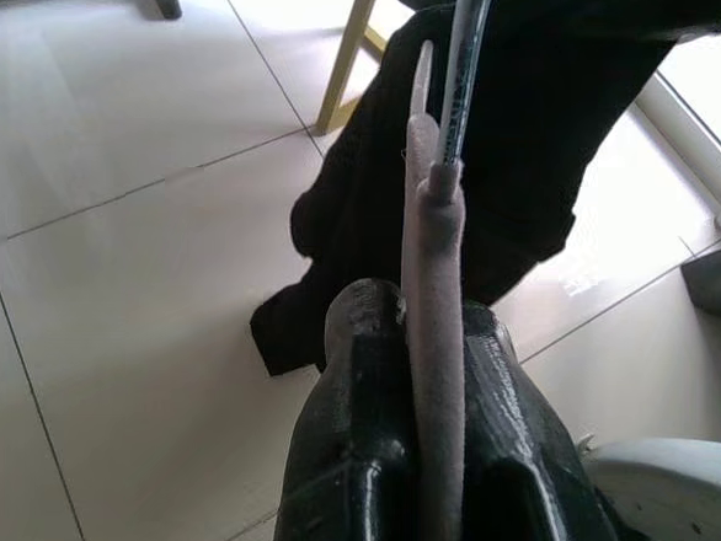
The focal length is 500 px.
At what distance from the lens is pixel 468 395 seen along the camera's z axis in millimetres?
60

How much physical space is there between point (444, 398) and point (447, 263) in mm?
17

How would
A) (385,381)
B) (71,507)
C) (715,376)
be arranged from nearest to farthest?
(385,381)
(71,507)
(715,376)

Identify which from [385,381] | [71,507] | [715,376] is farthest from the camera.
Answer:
[715,376]

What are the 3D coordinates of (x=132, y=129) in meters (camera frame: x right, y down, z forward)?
(-0.416, -0.255, 0.880)

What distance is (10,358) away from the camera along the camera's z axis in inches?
28.27

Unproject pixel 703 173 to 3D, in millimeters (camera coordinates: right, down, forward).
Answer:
(748, -211, 1046)

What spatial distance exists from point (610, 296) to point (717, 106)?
0.548 metres

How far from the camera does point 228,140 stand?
0.894 meters

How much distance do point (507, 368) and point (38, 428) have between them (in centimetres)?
81.6

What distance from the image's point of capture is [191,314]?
31.42 inches

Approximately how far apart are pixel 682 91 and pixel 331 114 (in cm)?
80.1

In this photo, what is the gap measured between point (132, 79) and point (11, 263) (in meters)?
0.399

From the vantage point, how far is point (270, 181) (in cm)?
87.6

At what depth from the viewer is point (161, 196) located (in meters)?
0.846

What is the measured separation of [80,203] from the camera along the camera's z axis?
32.55 inches

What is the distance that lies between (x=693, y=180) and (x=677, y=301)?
307 mm

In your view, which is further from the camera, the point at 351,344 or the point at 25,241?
the point at 25,241

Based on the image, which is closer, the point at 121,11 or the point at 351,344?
the point at 351,344

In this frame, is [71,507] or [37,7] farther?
[37,7]

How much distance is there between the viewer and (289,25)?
1.010 meters

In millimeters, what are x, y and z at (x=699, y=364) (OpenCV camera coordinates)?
(620, 173, 878)

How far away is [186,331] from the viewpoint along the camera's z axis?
31.10 inches
